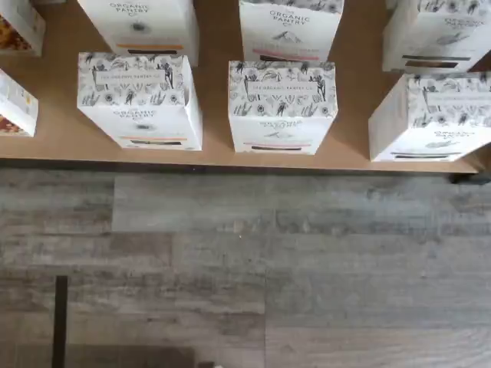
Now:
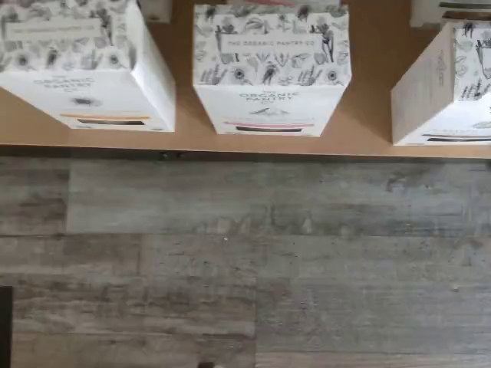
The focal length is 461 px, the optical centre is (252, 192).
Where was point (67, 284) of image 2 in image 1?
[113, 273]
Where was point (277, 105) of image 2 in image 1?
[285, 130]
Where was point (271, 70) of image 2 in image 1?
[283, 106]
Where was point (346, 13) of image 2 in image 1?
[333, 68]
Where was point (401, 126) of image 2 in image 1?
[375, 147]
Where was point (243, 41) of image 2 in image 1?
[263, 86]
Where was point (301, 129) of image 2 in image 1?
[300, 149]
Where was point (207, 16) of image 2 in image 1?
[238, 69]
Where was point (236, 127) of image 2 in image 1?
[252, 147]
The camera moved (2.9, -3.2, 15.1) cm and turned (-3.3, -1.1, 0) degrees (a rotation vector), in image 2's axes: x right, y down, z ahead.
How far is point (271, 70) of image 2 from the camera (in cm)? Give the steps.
Same point in image 1: (283, 106)
Lens distortion: small
With the camera's turn undone = (283, 106) rotated by (3.3, 1.1, 0) degrees = (292, 78)
Shift in x = 292 − 271 = 21 px
Pixels from centre = 292 − 252 = 40 px
Depth = (focal length × move right − pixels from centre × move ahead) / shift = (461 × 2.9 − 40 × 15.1) / 21 = (1336.9 − 604) / 21 = 732.9 / 21 = 34.9 cm
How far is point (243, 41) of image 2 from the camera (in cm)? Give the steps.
Same point in image 1: (263, 86)
Lens distortion: small
With the camera's turn undone = (263, 86) rotated by (3.3, 1.1, 0) degrees = (272, 58)
Shift in x = 272 − 243 = 29 px
Pixels from centre = 272 − 252 = 20 px
Depth = (focal length × move right − pixels from centre × move ahead) / shift = (461 × 2.9 − 20 × 15.1) / 29 = (1336.9 − 302) / 29 = 1034.9 / 29 = 35.7 cm
